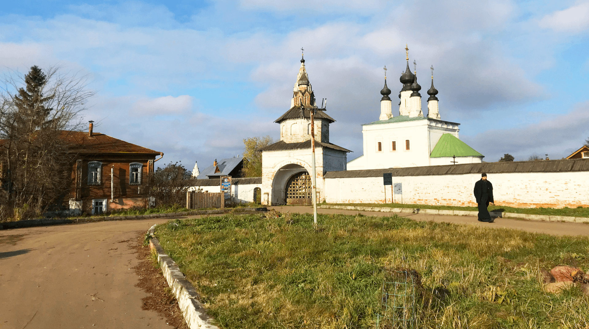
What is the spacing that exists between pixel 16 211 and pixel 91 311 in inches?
557

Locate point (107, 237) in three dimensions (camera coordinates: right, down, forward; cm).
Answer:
(-585, 228, 1117)

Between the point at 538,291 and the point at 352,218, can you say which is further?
the point at 352,218

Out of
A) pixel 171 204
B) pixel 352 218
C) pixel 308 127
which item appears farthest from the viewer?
pixel 308 127

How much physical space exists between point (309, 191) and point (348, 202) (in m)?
4.85

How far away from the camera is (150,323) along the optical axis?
4.41 metres

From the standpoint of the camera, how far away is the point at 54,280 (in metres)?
6.20

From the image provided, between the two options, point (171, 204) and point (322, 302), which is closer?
point (322, 302)

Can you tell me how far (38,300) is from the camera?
5203mm

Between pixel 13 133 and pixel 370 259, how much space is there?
18679 mm

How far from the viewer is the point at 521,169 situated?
17.9 meters

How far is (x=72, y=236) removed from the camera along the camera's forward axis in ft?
36.5

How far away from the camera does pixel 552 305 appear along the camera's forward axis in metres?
3.88

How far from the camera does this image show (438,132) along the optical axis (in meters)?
42.2

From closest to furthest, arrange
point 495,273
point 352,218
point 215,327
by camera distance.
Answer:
point 215,327 < point 495,273 < point 352,218

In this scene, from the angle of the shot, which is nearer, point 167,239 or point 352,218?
point 167,239

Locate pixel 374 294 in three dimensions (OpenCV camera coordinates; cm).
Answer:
(93, 152, 416)

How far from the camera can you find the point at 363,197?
25.0m

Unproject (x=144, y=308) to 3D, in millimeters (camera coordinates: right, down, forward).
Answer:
(-2080, 1993, 4941)

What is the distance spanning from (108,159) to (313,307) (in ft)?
75.1

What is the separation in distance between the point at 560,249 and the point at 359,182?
60.8 ft

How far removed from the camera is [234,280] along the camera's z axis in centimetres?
529

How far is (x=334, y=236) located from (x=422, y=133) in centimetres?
3566
